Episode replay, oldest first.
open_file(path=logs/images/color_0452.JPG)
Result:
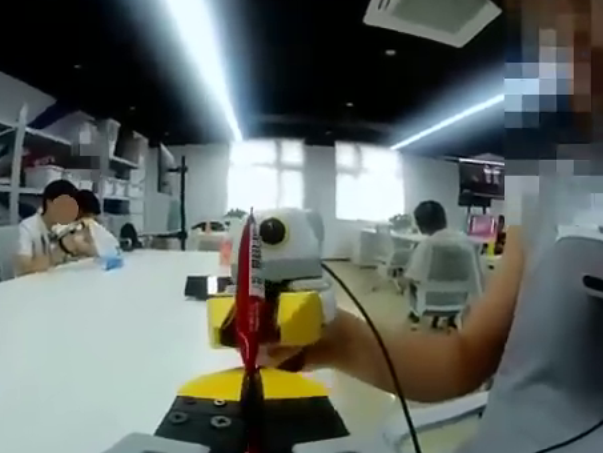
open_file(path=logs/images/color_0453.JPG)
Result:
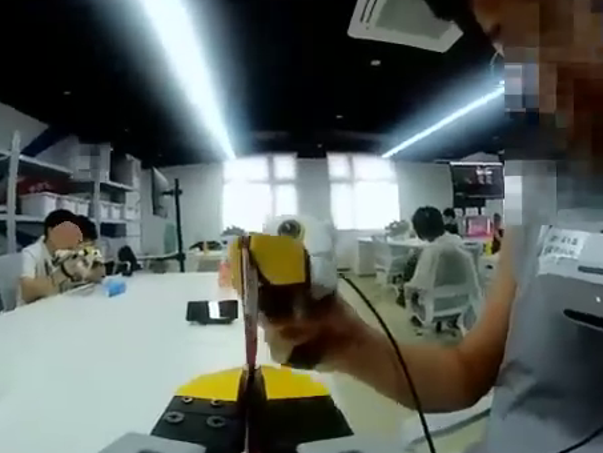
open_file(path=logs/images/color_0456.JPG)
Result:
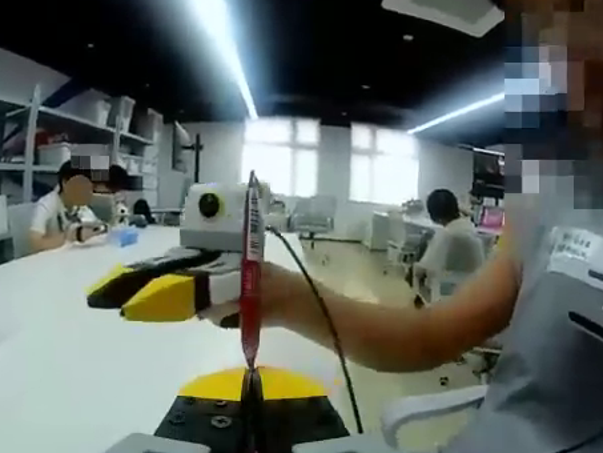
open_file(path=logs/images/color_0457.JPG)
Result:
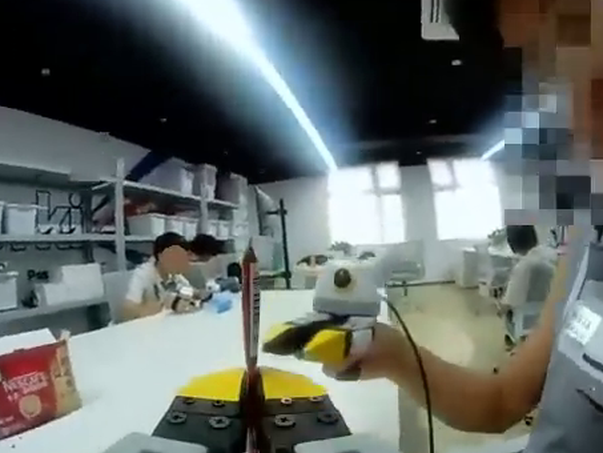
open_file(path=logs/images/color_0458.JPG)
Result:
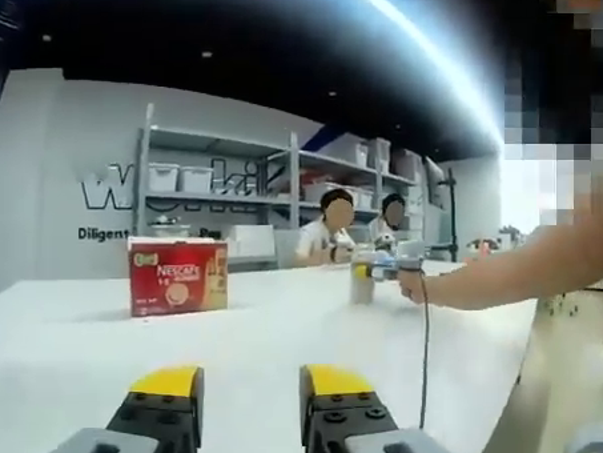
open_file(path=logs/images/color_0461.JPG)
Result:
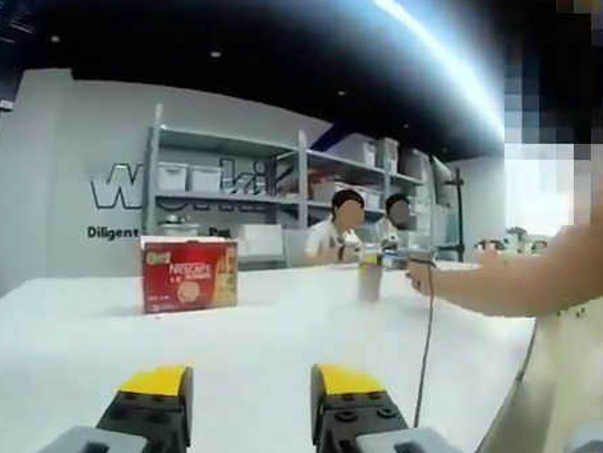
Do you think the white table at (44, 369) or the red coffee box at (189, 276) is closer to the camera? The white table, I think.
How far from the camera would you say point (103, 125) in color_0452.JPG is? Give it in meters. Somewhere near 2.80 m.
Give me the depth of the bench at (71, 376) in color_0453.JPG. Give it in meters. 0.37 m or so.
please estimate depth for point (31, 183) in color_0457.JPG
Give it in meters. It's 1.63 m away.
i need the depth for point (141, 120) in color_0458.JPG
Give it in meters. Somewhere near 2.39 m.
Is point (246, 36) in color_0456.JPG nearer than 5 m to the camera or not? Yes
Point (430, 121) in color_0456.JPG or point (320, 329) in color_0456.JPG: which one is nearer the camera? It looks like point (320, 329) in color_0456.JPG is nearer.
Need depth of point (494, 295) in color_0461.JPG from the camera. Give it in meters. Its depth is about 0.41 m.
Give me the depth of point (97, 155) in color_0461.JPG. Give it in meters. Point (97, 155) in color_0461.JPG sits about 2.12 m away.
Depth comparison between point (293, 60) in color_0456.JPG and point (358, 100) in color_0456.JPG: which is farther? It's point (358, 100) in color_0456.JPG.
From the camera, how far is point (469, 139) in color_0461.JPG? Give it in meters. Roughly 4.34 m.
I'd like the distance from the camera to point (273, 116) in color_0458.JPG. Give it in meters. Depth: 3.46 m.
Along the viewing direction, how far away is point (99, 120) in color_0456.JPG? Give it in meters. Its depth is about 2.51 m.
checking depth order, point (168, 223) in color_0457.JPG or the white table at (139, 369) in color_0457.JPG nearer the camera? Closer: the white table at (139, 369) in color_0457.JPG
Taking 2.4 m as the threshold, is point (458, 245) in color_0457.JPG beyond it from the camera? Yes
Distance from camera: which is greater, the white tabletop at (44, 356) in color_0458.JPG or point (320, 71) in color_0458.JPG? point (320, 71) in color_0458.JPG
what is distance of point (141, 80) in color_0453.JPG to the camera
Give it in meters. 2.29 m or so.
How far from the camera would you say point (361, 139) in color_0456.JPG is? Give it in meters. Looks like 5.28 m.
